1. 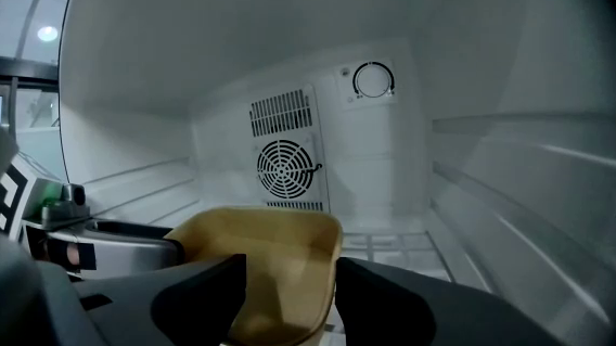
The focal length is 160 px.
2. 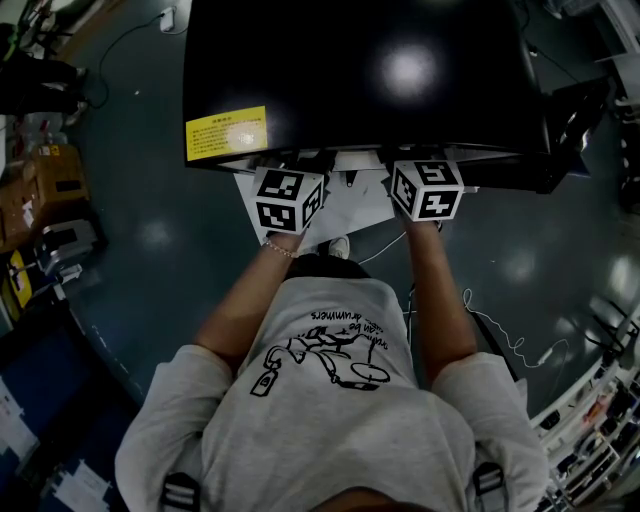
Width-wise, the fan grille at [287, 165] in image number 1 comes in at 3 inches.
